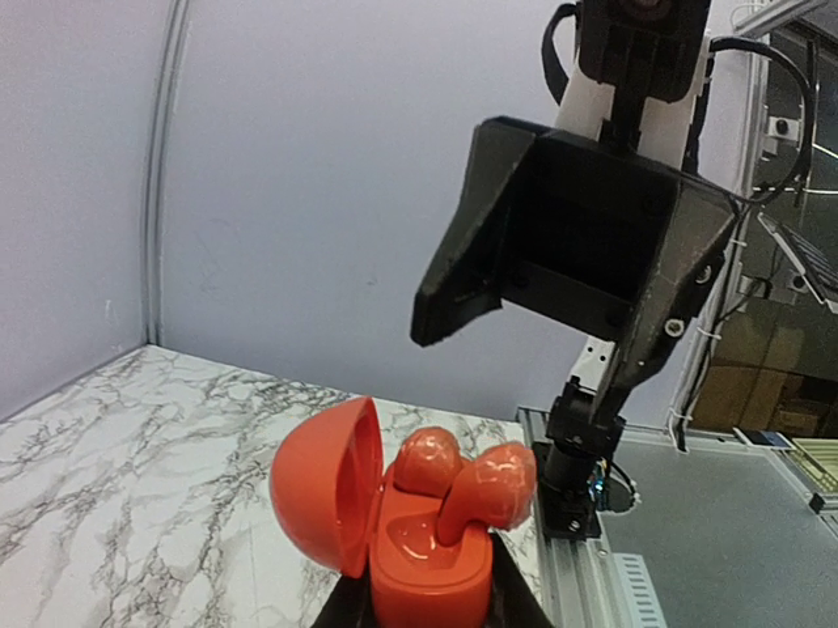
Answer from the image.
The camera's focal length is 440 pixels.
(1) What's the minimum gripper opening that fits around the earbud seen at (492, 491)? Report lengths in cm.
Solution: 1.7 cm
